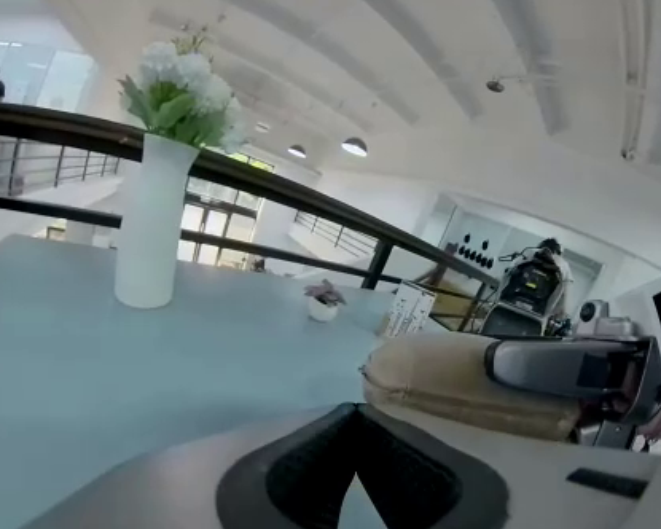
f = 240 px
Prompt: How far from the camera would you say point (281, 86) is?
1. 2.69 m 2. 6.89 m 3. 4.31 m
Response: 3

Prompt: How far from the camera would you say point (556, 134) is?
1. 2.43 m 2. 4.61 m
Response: 1

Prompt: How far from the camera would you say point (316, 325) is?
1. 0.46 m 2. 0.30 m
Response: 1

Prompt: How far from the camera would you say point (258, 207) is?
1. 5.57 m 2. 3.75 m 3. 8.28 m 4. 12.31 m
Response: 1

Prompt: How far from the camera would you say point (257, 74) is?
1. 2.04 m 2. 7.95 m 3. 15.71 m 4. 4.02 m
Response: 4

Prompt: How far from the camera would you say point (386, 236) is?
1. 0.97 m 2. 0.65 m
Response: 1

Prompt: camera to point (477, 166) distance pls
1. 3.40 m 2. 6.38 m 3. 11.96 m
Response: 1

